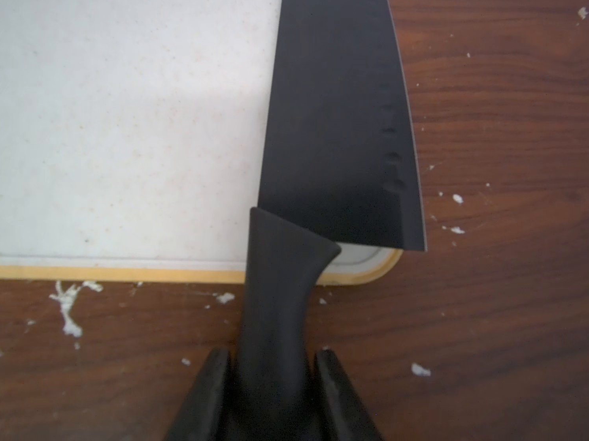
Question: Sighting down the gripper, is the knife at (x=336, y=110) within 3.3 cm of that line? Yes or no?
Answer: No.

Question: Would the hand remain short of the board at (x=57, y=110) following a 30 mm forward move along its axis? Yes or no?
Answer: Yes.

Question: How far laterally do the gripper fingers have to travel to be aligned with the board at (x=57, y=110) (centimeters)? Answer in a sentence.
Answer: Measured sideways from the fingers, the position of the board at (x=57, y=110) is 10.2 cm left.

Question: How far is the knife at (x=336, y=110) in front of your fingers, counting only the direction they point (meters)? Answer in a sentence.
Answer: The approach-axis offset between the TCP and the knife at (x=336, y=110) is 0.067 m.

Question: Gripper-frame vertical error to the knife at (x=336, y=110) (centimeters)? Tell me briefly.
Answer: Move the gripper 6.9 cm up.

